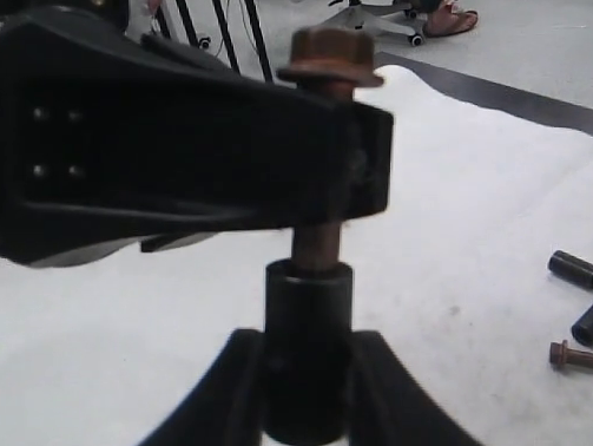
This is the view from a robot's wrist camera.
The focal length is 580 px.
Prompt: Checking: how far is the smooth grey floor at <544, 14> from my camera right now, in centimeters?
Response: 268.8 centimeters

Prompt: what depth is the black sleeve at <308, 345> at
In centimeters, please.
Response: 10.8 centimeters

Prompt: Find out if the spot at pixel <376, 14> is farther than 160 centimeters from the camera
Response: yes

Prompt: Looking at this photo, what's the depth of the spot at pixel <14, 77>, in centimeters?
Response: 12.3 centimeters

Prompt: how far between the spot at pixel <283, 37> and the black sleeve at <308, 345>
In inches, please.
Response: 123.2 inches

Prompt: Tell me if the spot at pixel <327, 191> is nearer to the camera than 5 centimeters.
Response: no

